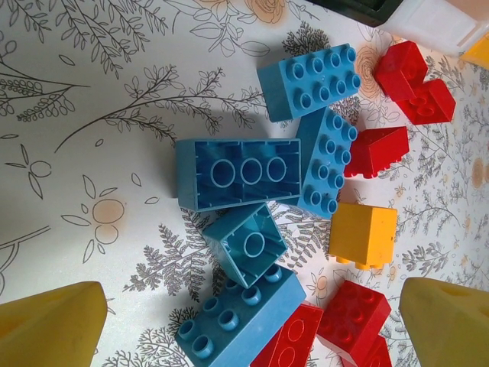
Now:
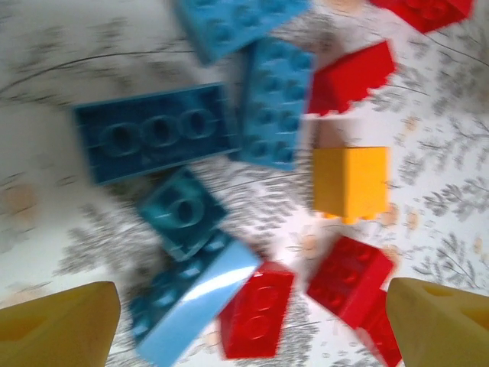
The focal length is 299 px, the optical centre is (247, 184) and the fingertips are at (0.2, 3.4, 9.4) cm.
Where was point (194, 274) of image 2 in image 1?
[257, 301]
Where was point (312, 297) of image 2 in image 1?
[319, 334]
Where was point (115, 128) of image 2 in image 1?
[218, 162]
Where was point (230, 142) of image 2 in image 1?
[298, 189]
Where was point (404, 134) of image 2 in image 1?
[395, 200]
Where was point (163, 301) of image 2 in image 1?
[229, 325]
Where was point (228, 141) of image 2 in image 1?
[296, 188]
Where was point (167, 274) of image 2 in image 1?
[219, 300]
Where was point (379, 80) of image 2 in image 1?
[398, 157]
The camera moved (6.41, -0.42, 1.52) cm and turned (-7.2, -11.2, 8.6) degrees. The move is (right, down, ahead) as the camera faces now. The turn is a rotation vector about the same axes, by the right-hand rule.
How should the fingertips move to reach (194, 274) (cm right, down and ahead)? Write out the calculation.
Match in image 1: (257, 301)
Lens distortion: small
Corrected for the turn = (257, 301) rotated by (7.2, 11.2, -8.6) degrees = (330, 255)
Parallax in x = 330 - 194 = 136 px
Pixels from centre = 330 - 247 = 83 px
Depth = (focal length · move right - pixels from centre · move ahead) / parallax = (299 · 6.41 - 83 · 1.52) / 136 = (1916.59 - 126.16) / 136 = 1790.43 / 136 = 13.2 cm
Right of the camera = (x - centre x) · depth / focal length = (194 - 247) · 13.2 / 299 = -2.3 cm
Down from the camera = (y - centre y) · depth / focal length = (274 - 184) · 13.2 / 299 = 4.0 cm
From the fingertips = (right, down, depth) - fingertips = (-2.3, 4.0, 13.2) - (0.2, 3.4, 9.4) = (-2.5, 0.6, 3.8) cm
If I closed now, would that point be between the fingertips? no
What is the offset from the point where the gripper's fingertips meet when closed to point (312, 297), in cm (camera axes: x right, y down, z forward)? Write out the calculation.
Match in image 1: (319, 334)
Lens distortion: small
Corrected for the turn = (319, 334) rotated by (7.2, 11.2, -8.6) degrees = (399, 282)
Parallax in x = 399 - 312 = 87 px
Pixels from centre = 399 - 247 = 152 px
Depth = (focal length · move right - pixels from centre · move ahead) / parallax = (299 · 6.41 - 152 · 1.52) / 87 = (1916.59 - 231.04) / 87 = 1685.55 / 87 = 19.4 cm
Right of the camera = (x - centre x) · depth / focal length = (312 - 247) · 19.4 / 299 = 4.2 cm
Down from the camera = (y - centre y) · depth / focal length = (297 - 184) · 19.4 / 299 = 7.3 cm
From the fingertips = (right, down, depth) - fingertips = (4.2, 7.3, 19.4) - (0.2, 3.4, 9.4) = (4.0, 3.9, 10.0) cm
If I closed now, would that point be between the fingertips? no
